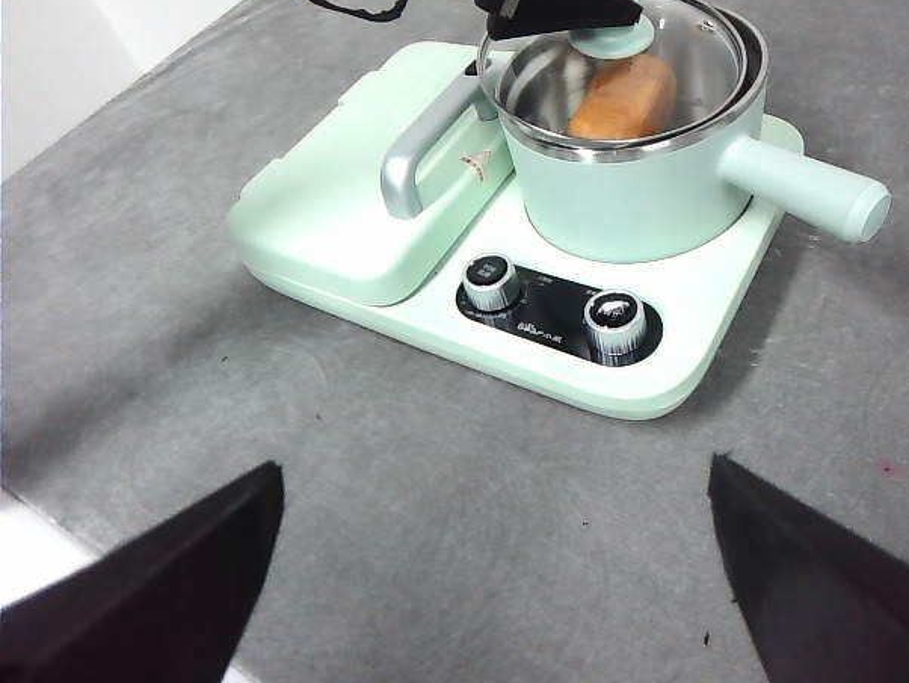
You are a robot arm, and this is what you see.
Measured left/right from the fingertips, the orange-brown potato seen at (622, 97) sits 7 centimeters right.
In the end effector frame, the vertical misalignment between the approach axis and the orange-brown potato seen at (622, 97) is 5 centimeters up.
The forward offset of the orange-brown potato seen at (622, 97) from the gripper's fingertips along the approach axis is 31 centimeters.
